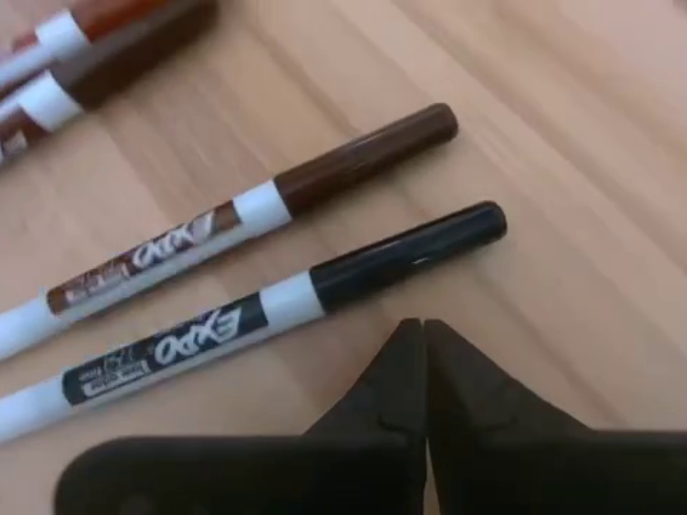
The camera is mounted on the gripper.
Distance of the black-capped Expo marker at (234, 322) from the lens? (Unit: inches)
4.0 inches.

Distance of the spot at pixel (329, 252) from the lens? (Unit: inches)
4.4 inches.

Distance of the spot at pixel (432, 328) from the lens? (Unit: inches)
3.9 inches.

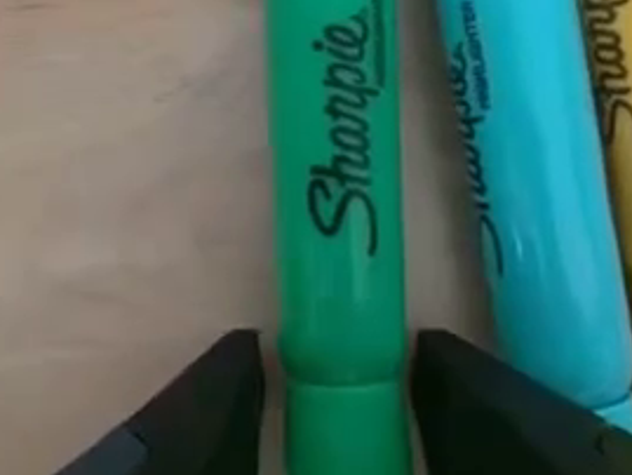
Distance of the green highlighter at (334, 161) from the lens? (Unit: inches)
3.7 inches.

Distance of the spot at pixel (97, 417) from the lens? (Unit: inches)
4.2 inches.

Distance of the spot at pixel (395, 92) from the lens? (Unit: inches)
3.8 inches.

